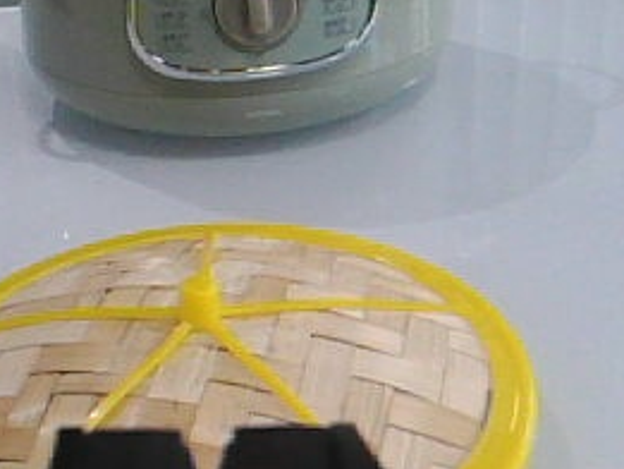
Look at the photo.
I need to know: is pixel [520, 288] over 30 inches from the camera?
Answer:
nope
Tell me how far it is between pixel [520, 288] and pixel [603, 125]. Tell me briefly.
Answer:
They're about 6.9 inches apart.
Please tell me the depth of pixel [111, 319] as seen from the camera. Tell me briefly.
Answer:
Its depth is about 16.1 inches.
